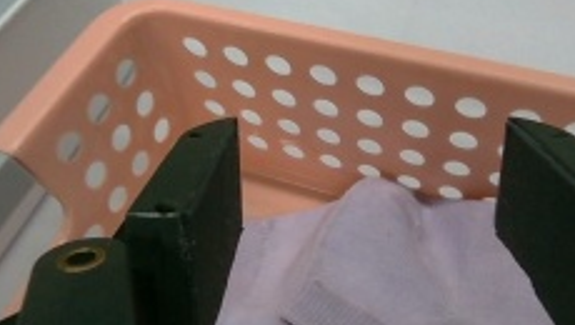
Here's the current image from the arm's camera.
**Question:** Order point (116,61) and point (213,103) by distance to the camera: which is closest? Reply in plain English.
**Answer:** Point (116,61), I think.

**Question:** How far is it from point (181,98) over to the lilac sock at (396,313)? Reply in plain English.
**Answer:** They're about 0.107 m apart.

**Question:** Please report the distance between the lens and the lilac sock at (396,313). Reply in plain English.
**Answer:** Maybe 0.159 m.

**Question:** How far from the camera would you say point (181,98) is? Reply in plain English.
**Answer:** Estimated at 0.202 m.

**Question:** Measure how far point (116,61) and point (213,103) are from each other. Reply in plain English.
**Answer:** Around 0.041 m.

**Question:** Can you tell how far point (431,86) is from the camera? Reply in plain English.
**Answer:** It's 0.150 m away.

